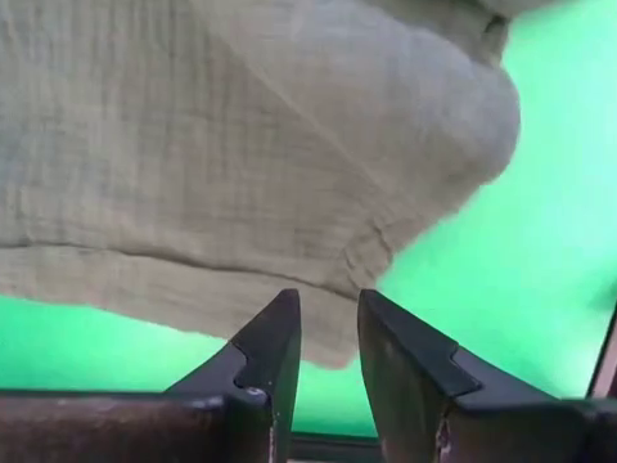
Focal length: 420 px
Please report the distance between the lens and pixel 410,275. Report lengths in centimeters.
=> 16.8 centimeters.
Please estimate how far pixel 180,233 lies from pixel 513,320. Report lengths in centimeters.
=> 13.9 centimeters.
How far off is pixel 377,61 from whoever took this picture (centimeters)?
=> 13.1 centimeters.
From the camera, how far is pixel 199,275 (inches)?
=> 6.6 inches.
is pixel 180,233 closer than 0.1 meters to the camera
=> No.
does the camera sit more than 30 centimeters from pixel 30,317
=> No.
